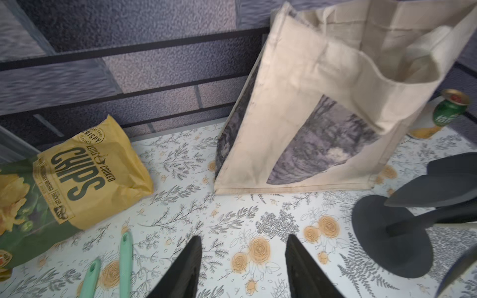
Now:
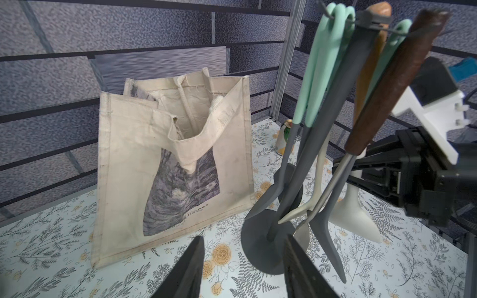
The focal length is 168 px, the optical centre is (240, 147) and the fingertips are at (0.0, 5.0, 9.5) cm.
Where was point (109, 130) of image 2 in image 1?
[270, 63]
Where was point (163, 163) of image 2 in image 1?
[318, 114]
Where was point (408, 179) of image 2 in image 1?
out of view
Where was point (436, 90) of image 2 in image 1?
out of view
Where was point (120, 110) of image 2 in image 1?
[289, 38]
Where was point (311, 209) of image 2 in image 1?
out of view
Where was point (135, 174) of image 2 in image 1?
[273, 119]
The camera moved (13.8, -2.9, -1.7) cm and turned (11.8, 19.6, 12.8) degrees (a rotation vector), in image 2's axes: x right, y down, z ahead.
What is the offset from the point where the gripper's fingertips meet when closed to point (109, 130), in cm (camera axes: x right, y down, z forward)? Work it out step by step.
In image 1: (270, 63)
Lens distortion: small
With the camera's turn undone = (270, 63) rotated by (-11.8, -19.6, -12.8) degrees = (198, 104)
Disparity in x = 198 - 109 = 89 px
Pixels from centre = 198 - 240 = -42 px
Depth = (focal length * move right - pixels from centre * move ahead) / disparity = (168 * 13.8 - (-42) * (-1.7)) / 89 = (2318.4 - 71.4) / 89 = 2247 / 89 = 25.2 cm
Right of the camera: about -19.8 cm
Down from the camera: about -2.5 cm
Offset = (right, down, depth) - fingertips = (-19.8, -2.5, 25.2) - (0.0, 5.0, 9.5) = (-19.8, -7.5, 15.7) cm
Would closing now pinch that exact spot? no
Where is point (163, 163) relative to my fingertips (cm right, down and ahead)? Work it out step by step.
In image 1: (318, 114)
Lens distortion: small
With the camera's turn undone = (318, 114) rotated by (-11.8, -19.6, -12.8) degrees = (250, 142)
Disparity in x = 250 - 163 = 87 px
Pixels from centre = 250 - 240 = 10 px
Depth = (focal length * move right - pixels from centre * move ahead) / disparity = (168 * 13.8 - 10 * (-1.7)) / 87 = (2318.4 - (-17)) / 87 = 2335.4 / 87 = 26.8 cm
Right of the camera: about -12.4 cm
Down from the camera: about 2.3 cm
Offset = (right, down, depth) - fingertips = (-12.4, 2.3, 26.8) - (0.0, 5.0, 9.5) = (-12.4, -2.7, 17.3) cm
Would closing now pinch that exact spot? no
